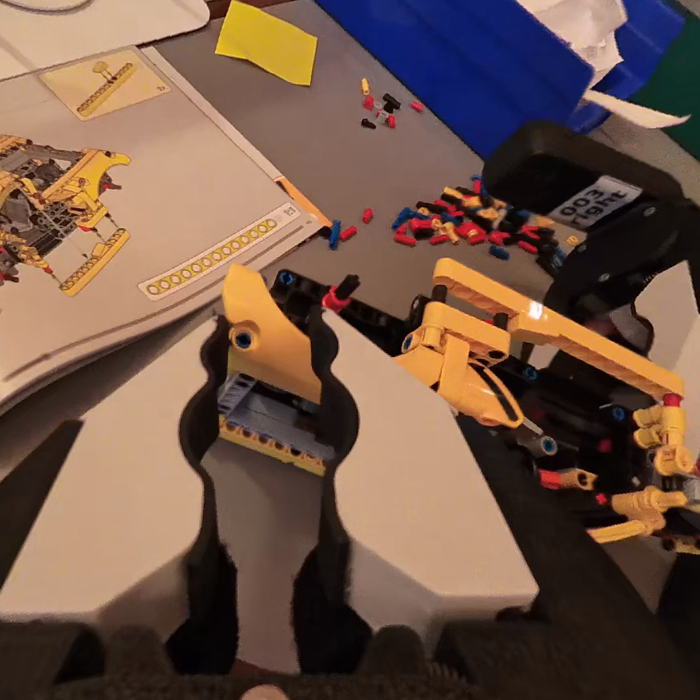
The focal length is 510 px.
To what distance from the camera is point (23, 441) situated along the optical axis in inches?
8.03

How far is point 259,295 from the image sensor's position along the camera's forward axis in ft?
0.458

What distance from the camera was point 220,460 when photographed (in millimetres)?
239

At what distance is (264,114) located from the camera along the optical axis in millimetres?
376

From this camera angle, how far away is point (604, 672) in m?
0.061

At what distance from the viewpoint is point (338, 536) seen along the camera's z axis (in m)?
0.073

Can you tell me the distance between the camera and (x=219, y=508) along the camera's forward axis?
0.229 m

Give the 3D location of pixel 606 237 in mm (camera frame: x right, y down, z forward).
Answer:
(141, -63, 320)

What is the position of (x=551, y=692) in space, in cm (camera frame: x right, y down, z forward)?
(2.1, 3.7, 5.8)

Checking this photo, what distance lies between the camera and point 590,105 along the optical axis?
47.5 cm

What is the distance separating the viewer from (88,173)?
0.282 m

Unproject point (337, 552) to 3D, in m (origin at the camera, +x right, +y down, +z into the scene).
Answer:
(-0.003, 0.030, 0.074)
